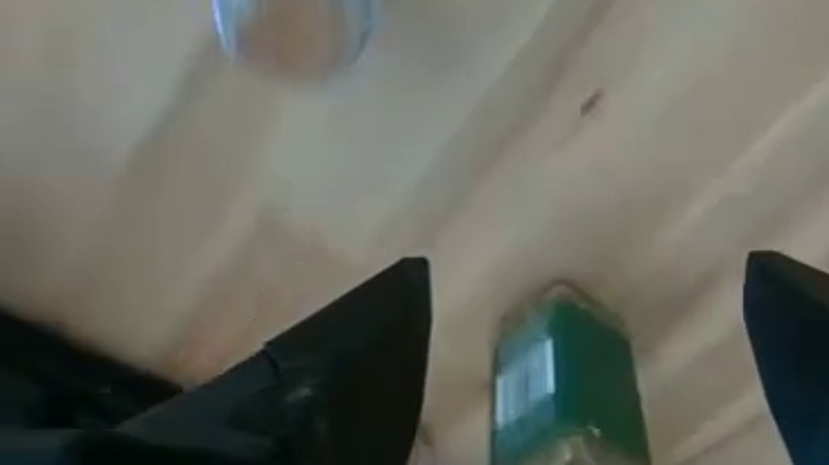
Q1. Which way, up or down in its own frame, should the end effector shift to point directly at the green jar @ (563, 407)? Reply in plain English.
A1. To aim directly at the green jar @ (563, 407), the end effector must shift, in its own frame, down.

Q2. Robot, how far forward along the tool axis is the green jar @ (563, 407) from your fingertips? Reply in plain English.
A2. Along the tool axis, the green jar @ (563, 407) sits beyond the tool tip by 9.9 cm.

